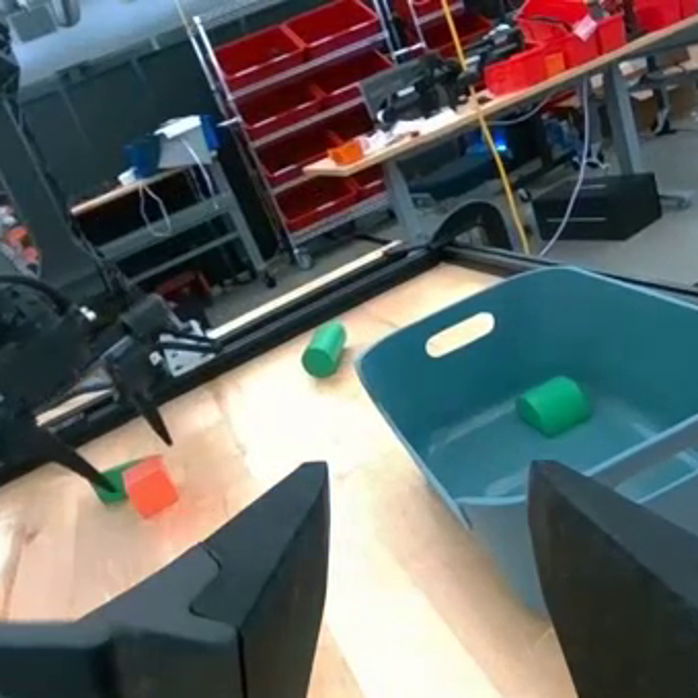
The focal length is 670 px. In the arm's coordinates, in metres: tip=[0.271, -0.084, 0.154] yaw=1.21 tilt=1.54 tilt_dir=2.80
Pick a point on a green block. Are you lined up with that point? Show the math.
Green block: pixel (553, 407)
Going straight down, the gripper lands: below the image
Offset right in the image ≈ 0.055 m
Offset up in the image ≈ 0.265 m
Image right, in the arm's axes = (cos(yaw), sin(yaw)) = (cos(1.21), sin(1.21)) = (0.353, 0.936)
Image up, in the arm's axes = (-sin(yaw), cos(yaw)) = (-0.936, 0.353)
Move = offset right × image right + offset up × image up = 0.055 × (0.353, 0.936) + 0.265 × (-0.936, 0.353) = (-0.229, 0.145) m
Goal = tip + move = (0.271, -0.084) + (-0.229, 0.145) = (0.042, 0.061) m
Distance to move = √((-0.229)² + 0.145²) = 0.271 m
Lined up (within 0.02 m)? 0.271 ≥ 0.02, so no
